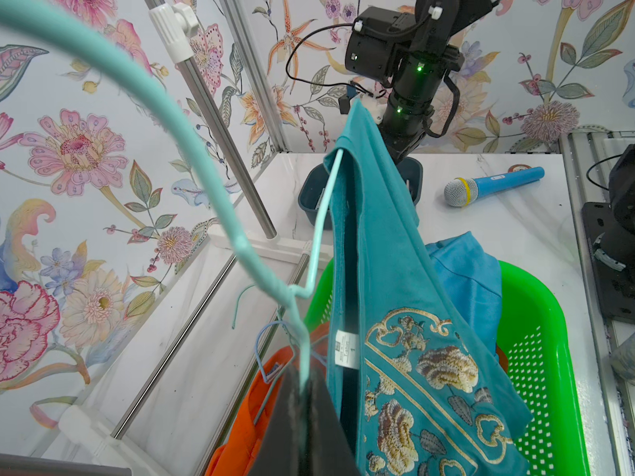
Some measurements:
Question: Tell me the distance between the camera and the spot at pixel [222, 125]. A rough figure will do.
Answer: 37 centimeters.

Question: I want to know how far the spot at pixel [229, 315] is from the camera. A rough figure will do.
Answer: 50 centimeters.

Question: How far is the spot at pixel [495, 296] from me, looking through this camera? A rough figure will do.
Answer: 31 centimeters.

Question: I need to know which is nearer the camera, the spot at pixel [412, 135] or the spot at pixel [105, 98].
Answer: The spot at pixel [412, 135].

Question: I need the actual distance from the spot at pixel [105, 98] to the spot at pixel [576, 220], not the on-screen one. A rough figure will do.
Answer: 85 centimeters.

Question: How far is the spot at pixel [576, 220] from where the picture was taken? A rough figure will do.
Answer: 45 centimeters.

